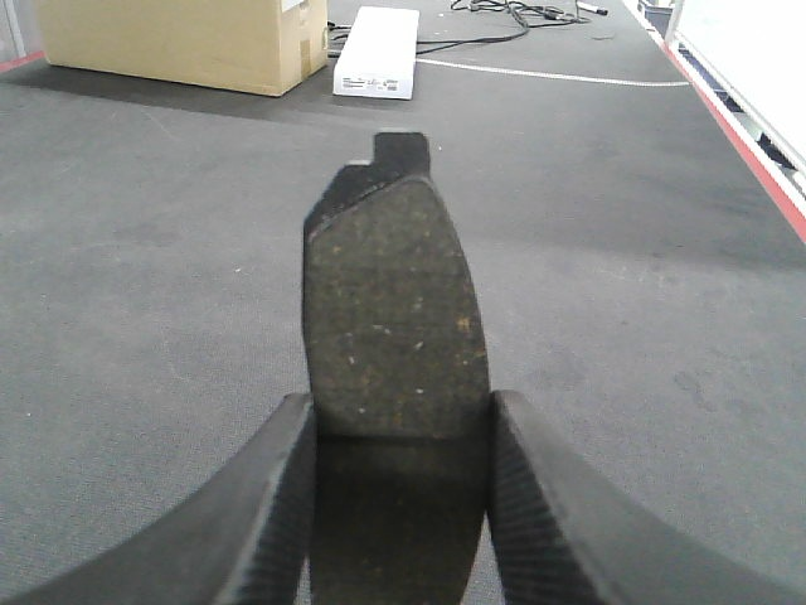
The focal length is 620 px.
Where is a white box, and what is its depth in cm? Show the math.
Location: (375, 62)
Edges: (343, 49), (415, 55)
Size in the image = √((415 - 343)² + (55 - 49)²) = 72 px
Real size ≈ 13.4 cm
Depth = focal length × real size / size in the image = 620 × 13.4 / 72 = 115.4 cm
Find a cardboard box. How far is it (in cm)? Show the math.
Location: (261, 47)
Edges: (44, 47), (325, 47)
Size in the image = 325 - 44 = 281 px
Real size ≈ 49.1 cm
Depth = focal length × real size / size in the image = 620 × 49.1 / 281 = 108.3 cm
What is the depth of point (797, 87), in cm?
97.1
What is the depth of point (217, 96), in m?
1.045
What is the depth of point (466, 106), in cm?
107.5
